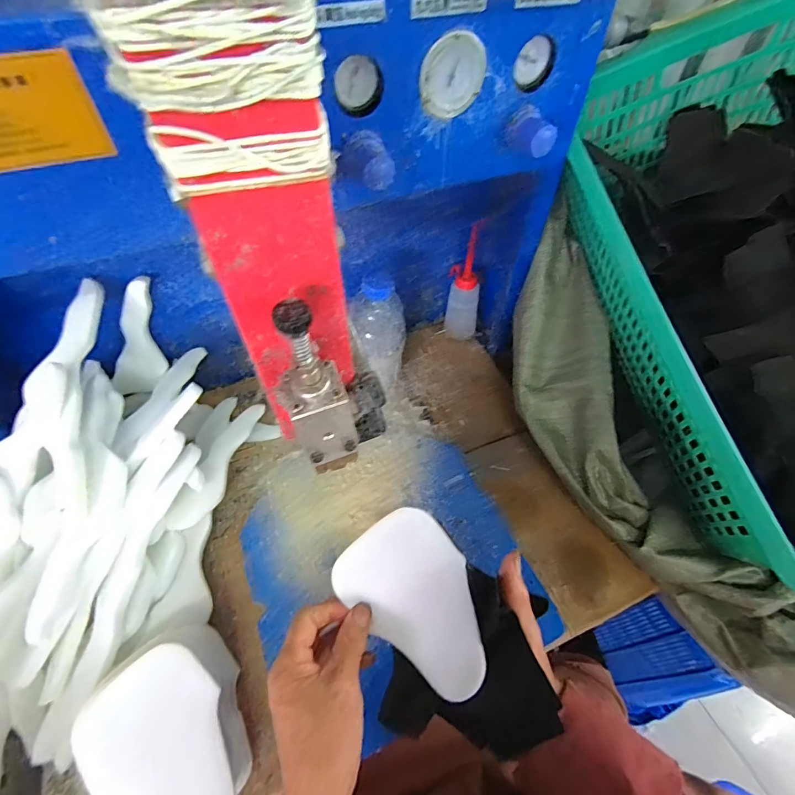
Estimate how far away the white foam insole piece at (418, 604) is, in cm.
33.4
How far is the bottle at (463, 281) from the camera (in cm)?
64.5
